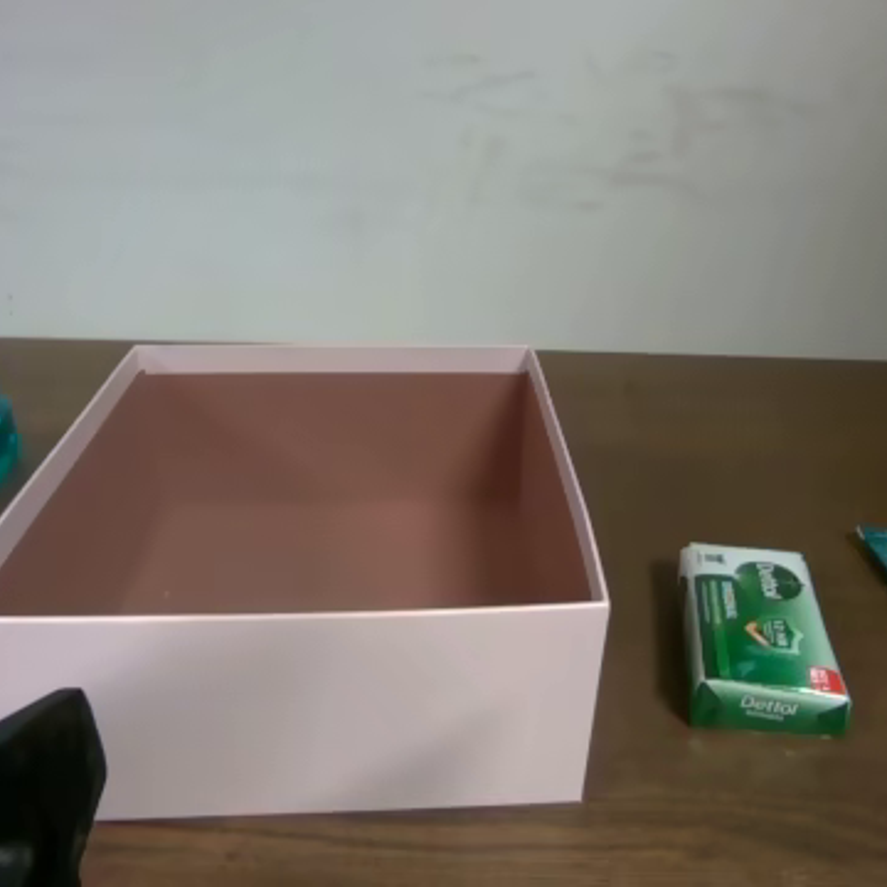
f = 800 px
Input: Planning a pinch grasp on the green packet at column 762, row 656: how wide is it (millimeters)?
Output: Around 54 millimeters across.
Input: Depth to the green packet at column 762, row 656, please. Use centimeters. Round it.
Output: Looks like 31 centimeters.
